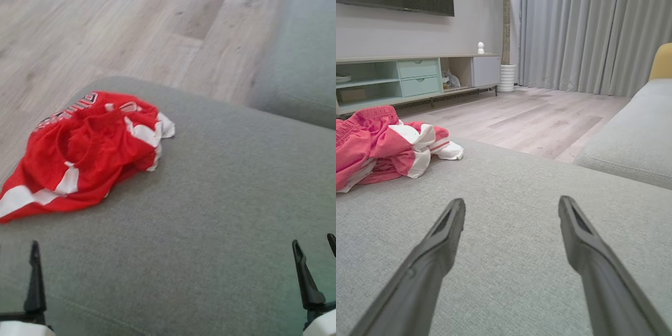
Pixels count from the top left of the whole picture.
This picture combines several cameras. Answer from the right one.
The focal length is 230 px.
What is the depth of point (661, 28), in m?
2.80
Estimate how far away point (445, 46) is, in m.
2.68
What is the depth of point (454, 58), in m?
2.70
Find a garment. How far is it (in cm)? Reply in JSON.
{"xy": [354, 152], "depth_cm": 33.0}
